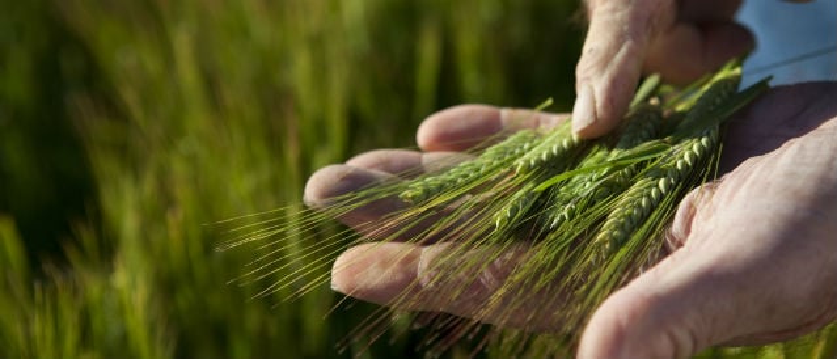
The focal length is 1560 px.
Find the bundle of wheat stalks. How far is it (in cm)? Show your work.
Pixel: (537, 211)
Edges: (266, 290), (765, 85)
Apparent span = √((765 - 266)² + (290 - 85)²) = 539 px
Actual span ≈ 18.5 cm
Depth = focal length × actual span / apparent span = 1560 × 18.5 / 539 = 53.5 cm
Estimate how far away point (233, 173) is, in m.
0.662
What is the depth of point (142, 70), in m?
0.800
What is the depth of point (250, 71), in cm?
77.4
